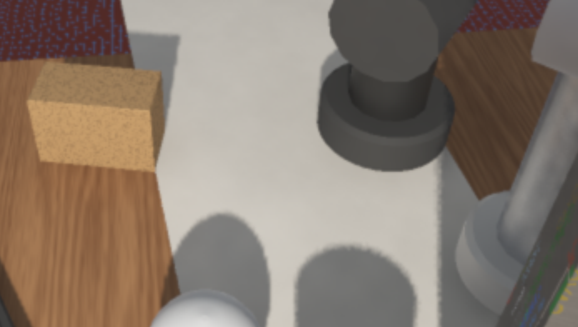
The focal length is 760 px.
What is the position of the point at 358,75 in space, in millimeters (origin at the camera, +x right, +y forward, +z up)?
(49, 551, 63)

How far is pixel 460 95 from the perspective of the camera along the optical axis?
643 millimetres

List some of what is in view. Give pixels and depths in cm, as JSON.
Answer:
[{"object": "box", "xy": [99, 115], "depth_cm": 51.8}]

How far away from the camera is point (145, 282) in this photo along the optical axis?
492 millimetres

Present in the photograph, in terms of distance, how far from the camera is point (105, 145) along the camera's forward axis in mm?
540

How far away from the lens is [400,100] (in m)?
0.547

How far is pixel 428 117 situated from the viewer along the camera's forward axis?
0.567 metres

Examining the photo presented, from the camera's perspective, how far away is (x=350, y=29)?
506 mm

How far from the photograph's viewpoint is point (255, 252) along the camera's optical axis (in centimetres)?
51.4

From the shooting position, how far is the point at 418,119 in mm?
565
